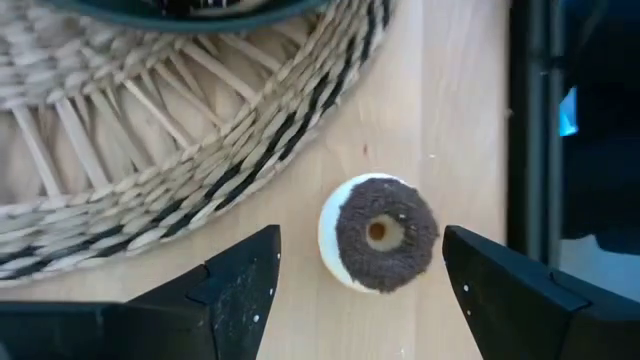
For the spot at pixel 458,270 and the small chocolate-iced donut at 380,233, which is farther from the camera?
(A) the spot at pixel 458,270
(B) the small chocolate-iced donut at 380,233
B
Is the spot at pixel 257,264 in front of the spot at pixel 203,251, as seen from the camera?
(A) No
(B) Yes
B
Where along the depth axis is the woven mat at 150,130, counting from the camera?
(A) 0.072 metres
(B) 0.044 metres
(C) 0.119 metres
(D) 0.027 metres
C
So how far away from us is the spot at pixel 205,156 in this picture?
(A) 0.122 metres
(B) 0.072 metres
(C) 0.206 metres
A
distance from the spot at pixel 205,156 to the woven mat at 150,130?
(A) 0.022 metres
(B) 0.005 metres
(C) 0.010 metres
A
